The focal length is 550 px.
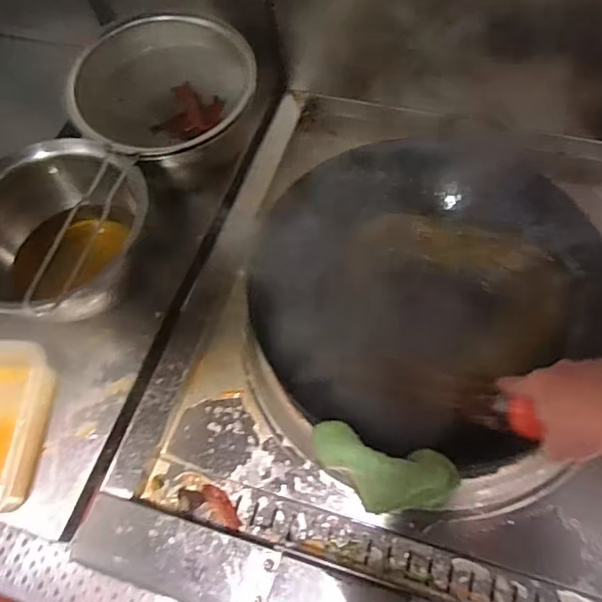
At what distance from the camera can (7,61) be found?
1.243 m

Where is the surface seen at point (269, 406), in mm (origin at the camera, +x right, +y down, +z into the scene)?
(-43, 147, 786)

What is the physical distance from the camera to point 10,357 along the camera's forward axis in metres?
0.795

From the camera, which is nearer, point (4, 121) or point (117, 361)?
point (117, 361)

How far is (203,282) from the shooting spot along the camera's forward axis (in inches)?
33.74

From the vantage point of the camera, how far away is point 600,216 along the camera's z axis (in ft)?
2.804

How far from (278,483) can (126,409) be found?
0.736 feet

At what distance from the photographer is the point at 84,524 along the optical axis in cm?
71.7

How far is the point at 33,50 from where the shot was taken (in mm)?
1258

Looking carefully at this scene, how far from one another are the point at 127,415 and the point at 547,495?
548 millimetres

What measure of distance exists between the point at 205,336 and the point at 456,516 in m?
0.426

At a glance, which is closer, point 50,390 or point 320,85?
point 50,390

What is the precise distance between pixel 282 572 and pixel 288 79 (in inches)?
30.78

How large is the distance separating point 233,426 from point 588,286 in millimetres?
507

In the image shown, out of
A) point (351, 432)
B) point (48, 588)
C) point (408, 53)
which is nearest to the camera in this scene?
point (351, 432)

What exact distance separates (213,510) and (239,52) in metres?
0.654

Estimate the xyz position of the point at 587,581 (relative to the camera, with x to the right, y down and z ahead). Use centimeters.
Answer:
(34.1, 33.3, 65.2)

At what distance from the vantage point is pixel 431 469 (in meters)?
0.523

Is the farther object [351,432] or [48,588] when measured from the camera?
[48,588]

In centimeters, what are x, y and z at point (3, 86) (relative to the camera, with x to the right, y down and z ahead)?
(-54.7, -39.7, 101.7)

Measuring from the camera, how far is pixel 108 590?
1429 millimetres

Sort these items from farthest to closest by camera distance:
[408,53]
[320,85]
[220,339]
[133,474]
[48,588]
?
[48,588], [320,85], [220,339], [133,474], [408,53]

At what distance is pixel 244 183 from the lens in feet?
3.012
